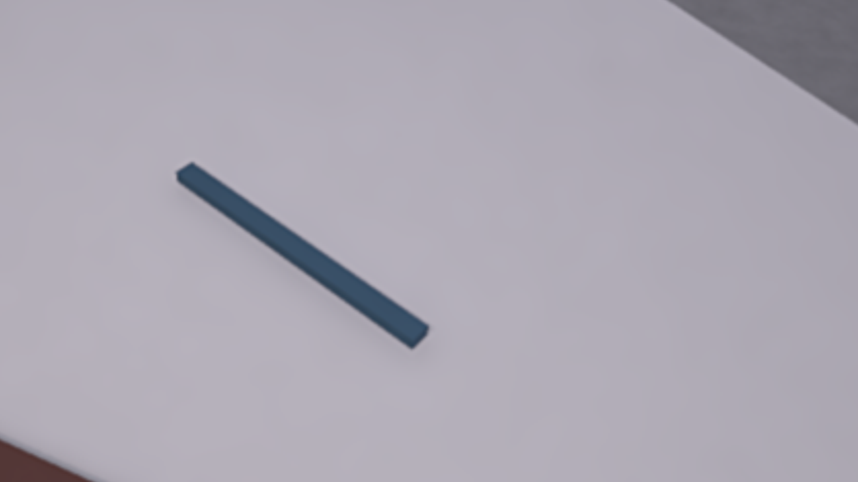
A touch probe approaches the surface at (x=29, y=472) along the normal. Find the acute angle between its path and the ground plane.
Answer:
90°
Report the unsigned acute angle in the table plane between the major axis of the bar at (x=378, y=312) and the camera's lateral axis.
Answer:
39°
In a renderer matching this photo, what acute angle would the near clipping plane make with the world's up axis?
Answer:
46°
